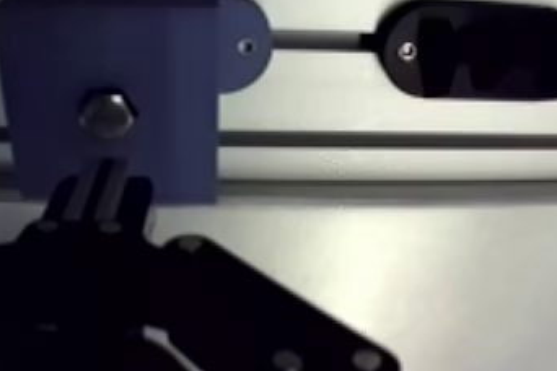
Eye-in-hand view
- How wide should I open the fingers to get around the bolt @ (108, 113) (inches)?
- I'd put it at 0.7 inches.
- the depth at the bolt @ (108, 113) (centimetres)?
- Looks like 20.4 centimetres.
